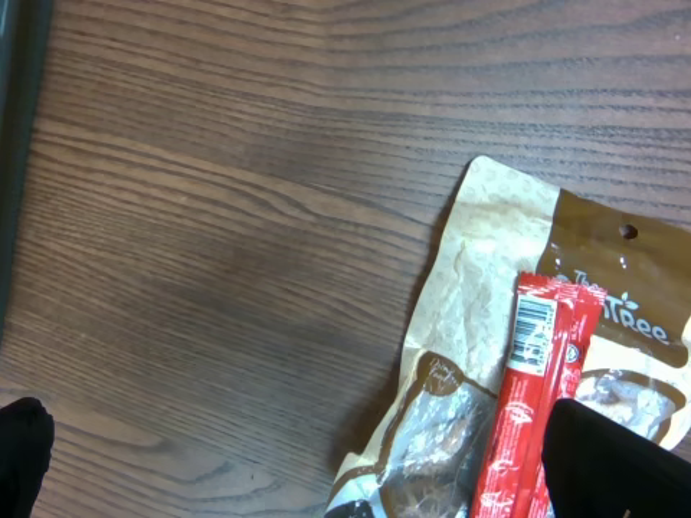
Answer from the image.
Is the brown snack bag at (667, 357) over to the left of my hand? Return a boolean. False
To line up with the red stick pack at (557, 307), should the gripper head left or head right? right
